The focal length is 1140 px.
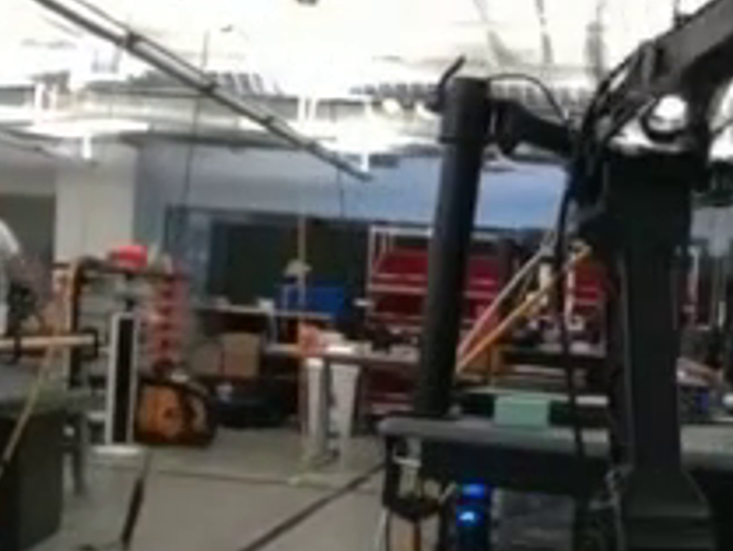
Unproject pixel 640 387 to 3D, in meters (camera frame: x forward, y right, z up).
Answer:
(0.741, 0.182, -0.075)

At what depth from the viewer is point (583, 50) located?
5.211 metres

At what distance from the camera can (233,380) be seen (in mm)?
5736

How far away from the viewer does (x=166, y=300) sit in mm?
5667

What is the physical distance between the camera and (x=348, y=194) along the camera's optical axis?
5842 millimetres

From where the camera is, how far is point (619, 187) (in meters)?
0.772

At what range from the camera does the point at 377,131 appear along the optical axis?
221.24 inches

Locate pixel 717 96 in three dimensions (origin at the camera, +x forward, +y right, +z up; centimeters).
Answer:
(73.0, 22.6, 11.4)

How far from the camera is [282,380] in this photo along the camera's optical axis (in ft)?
18.959

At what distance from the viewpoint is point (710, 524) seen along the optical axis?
0.707 meters

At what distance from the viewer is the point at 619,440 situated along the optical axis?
737 millimetres
